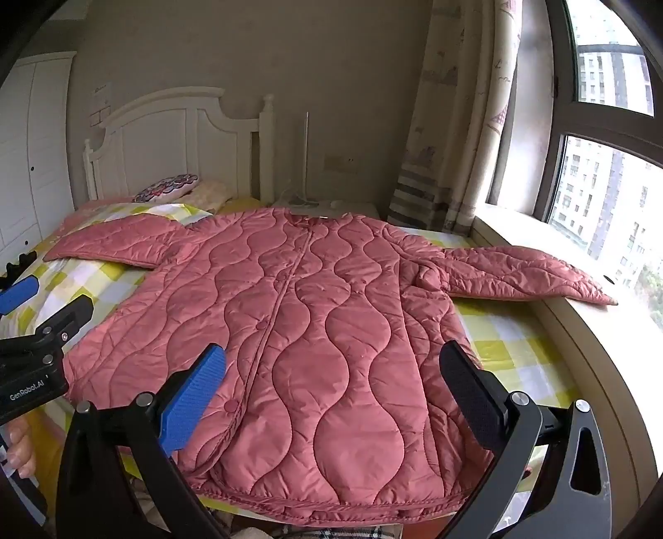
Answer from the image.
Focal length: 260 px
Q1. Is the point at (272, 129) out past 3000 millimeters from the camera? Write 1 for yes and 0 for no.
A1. 0

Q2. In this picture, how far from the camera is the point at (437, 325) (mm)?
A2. 281

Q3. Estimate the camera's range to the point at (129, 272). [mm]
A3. 388

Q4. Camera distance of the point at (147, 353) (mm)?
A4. 218

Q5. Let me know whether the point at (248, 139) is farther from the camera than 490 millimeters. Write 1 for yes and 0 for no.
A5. 1

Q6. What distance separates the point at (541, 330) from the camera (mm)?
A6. 312

